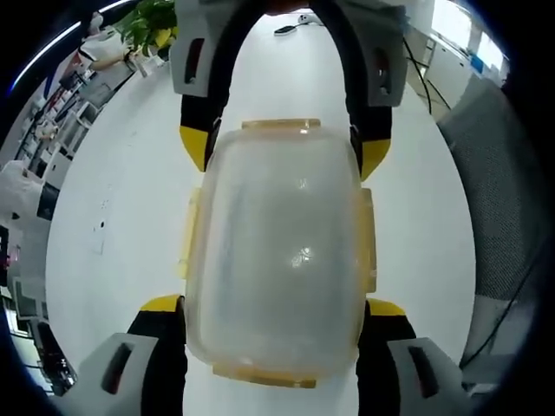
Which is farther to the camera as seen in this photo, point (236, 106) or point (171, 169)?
point (236, 106)

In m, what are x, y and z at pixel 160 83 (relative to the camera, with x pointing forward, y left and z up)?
(0.369, 0.347, 0.397)

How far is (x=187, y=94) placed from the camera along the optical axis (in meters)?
0.074

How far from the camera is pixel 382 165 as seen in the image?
7.27 inches

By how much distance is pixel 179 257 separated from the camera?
0.593ft

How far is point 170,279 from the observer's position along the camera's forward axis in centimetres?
17.4

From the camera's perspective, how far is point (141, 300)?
169mm

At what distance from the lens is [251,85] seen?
269 mm

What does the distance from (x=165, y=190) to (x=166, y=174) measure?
0.026 m

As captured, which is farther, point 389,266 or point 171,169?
point 171,169

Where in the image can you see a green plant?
[152,24]

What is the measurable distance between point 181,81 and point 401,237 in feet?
0.721

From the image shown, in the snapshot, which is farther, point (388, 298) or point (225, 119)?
point (225, 119)

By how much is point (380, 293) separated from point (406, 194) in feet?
0.371

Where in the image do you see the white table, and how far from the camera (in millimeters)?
(121, 199), 227 millimeters

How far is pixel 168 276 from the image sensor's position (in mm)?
176

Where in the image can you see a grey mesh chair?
(499, 199)

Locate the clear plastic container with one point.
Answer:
[277,251]

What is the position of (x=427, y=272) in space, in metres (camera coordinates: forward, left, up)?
(0.139, -0.163, -0.063)

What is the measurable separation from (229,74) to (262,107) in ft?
0.583

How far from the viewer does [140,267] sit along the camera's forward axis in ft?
0.603
